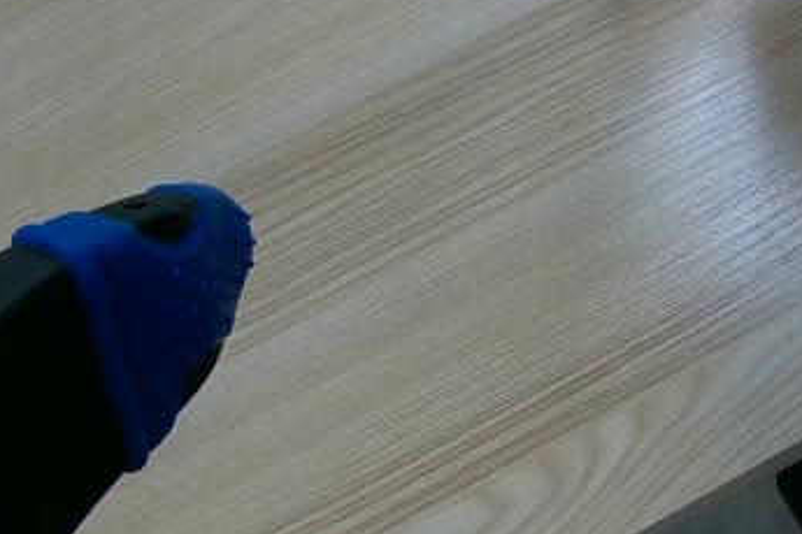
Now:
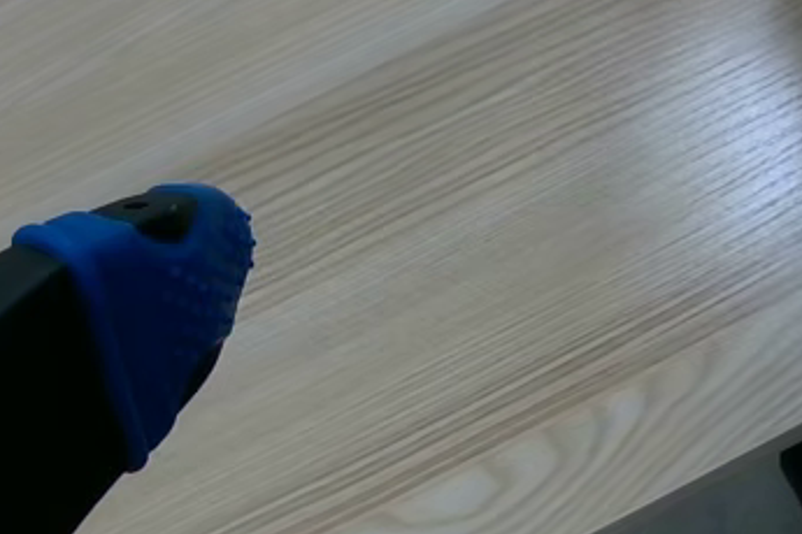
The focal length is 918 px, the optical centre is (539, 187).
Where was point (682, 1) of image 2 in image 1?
[664, 28]
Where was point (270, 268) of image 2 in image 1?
[264, 301]
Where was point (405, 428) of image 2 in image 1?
[399, 459]
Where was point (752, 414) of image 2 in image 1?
[743, 436]
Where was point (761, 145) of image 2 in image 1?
[745, 169]
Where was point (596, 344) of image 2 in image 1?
[587, 370]
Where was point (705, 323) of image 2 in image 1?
[695, 347]
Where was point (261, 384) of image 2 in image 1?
[255, 418]
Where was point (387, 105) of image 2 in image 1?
[375, 137]
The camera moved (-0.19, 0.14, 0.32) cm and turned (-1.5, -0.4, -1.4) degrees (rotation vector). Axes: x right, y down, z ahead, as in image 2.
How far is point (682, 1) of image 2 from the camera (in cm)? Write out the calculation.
Same point in image 1: (664, 28)
Lens distortion: small
Without the rotation = (664, 28) rotated by (1.5, 0.4, 1.4) degrees = (675, 6)
Shift in x = 675 − 682 = -7 px, too small to triangulate
Depth by eye ≈ 35.4 cm
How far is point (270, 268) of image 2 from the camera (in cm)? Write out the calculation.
Same point in image 1: (264, 301)
Lens distortion: small
Without the rotation = (264, 301) rotated by (1.5, 0.4, 1.4) degrees = (269, 270)
Shift in y = 270 − 268 = 2 px, too small to triangulate
Depth by eye ≈ 33.7 cm
